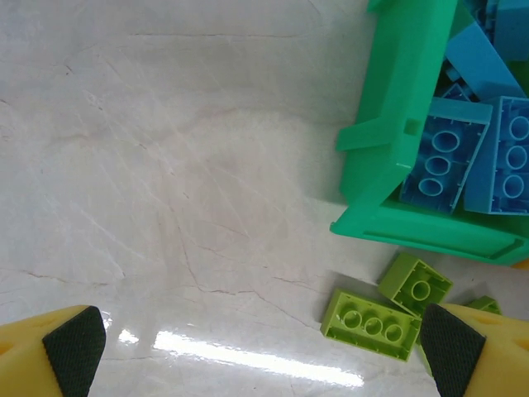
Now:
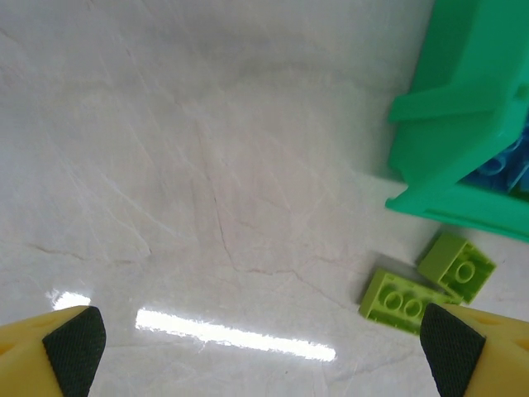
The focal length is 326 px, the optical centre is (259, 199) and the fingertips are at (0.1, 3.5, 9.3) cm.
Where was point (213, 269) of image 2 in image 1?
[180, 290]
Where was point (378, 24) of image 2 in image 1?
[319, 67]
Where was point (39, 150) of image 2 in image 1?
[29, 192]
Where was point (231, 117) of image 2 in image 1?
[190, 157]
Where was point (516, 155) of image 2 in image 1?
[452, 178]
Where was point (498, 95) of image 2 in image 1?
[393, 129]
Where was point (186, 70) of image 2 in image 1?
[149, 119]
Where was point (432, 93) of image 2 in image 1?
[361, 126]
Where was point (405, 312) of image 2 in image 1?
[365, 330]
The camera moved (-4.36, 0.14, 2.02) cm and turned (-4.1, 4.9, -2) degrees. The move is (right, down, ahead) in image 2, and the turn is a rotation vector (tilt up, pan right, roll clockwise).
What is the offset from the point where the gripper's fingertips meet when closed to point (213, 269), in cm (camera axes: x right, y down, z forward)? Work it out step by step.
In image 1: (180, 290)
Lens distortion: small
Corrected for the turn = (180, 290) rotated by (4.1, -4.9, 2) degrees = (149, 264)
Shift in x = 149 - 213 = -64 px
Pixels from centre = 149 - 259 = -110 px
Depth = (focal length · move right - pixels from centre · move ahead) / shift = (326 · (-4.36) - (-110) · 2.02) / (-64) = (-1421.36 - (-222.2)) / (-64) = -1199.16 / (-64) = 18.7 cm
Right of the camera = (x - centre x) · depth / focal length = (213 - 259) · 18.7 / 326 = -2.6 cm
Down from the camera = (y - centre y) · depth / focal length = (269 - 199) · 18.7 / 326 = 4.0 cm
From the fingertips = (right, down, depth) - fingertips = (-2.6, 4.0, 18.7) - (0.1, 3.5, 9.3) = (-2.7, 0.5, 9.4) cm
Between the fingers? no
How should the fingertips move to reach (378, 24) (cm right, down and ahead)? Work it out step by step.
In image 1: (319, 67)
Lens distortion: small
Corrected for the turn = (319, 67) rotated by (4.1, -4.9, 2) degrees = (297, 43)
Shift in x = 297 - 378 = -81 px
Pixels from centre = 297 - 259 = 38 px
Depth = (focal length · move right - pixels from centre · move ahead) / shift = (326 · (-4.36) - 38 · 2.02) / (-81) = (-1421.36 - 76.76) / (-81) = -1498.12 / (-81) = 18.5 cm
Right of the camera ≈ 6.8 cm
Down from the camera ≈ -10.1 cm
From the fingertips = (right, down, depth) - fingertips = (6.8, -10.1, 18.5) - (0.1, 3.5, 9.3) = (6.7, -13.6, 9.2) cm
Between the fingers? no
